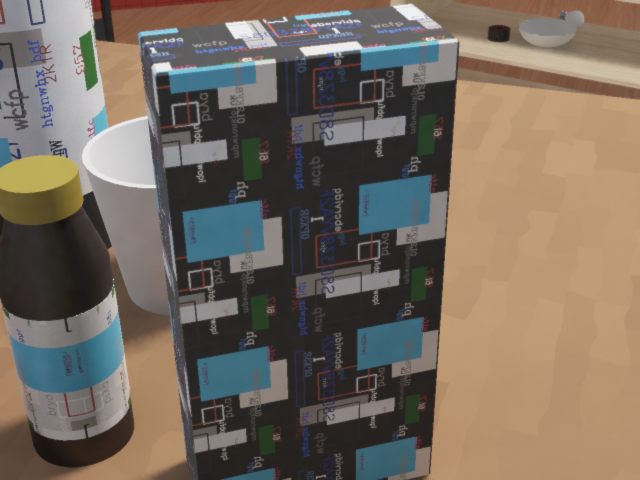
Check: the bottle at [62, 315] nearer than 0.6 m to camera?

Yep.

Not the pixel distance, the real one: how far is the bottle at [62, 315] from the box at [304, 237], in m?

About 0.10 m.

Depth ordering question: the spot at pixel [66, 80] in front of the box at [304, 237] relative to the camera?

Nope.

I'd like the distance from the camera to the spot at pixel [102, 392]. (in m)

About 0.38 m.

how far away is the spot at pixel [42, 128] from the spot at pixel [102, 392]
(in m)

About 0.16 m.

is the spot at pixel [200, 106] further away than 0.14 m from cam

Yep.

